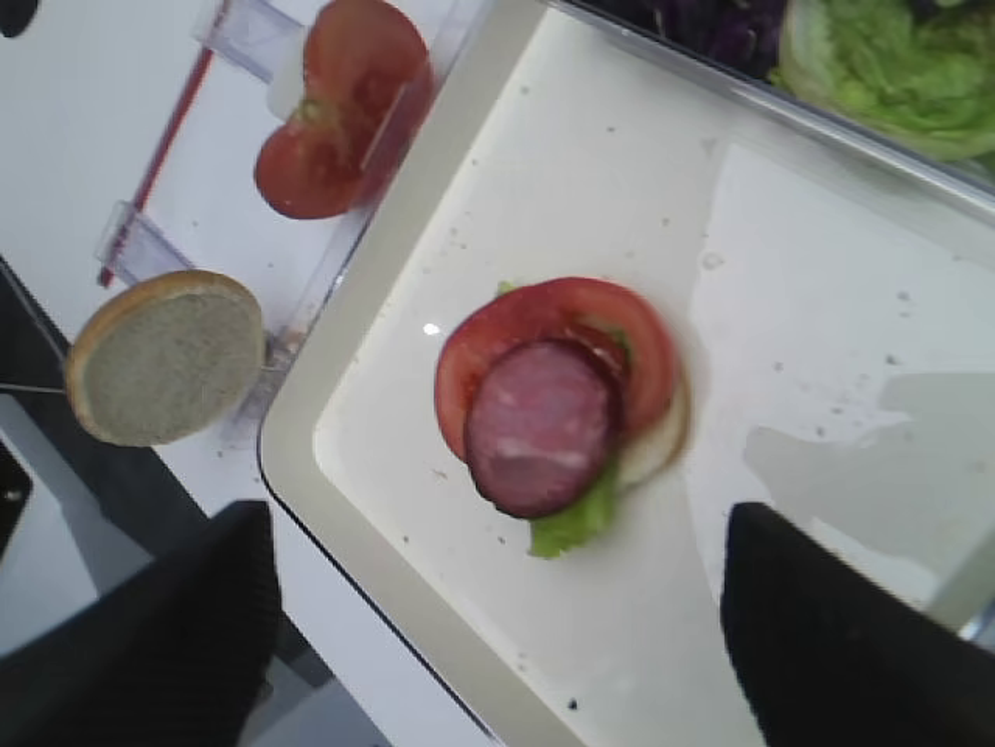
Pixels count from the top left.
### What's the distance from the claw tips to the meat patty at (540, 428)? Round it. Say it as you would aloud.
Thirteen centimetres

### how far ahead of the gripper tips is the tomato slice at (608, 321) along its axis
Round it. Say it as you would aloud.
Fourteen centimetres

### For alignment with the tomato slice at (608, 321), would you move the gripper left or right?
Right

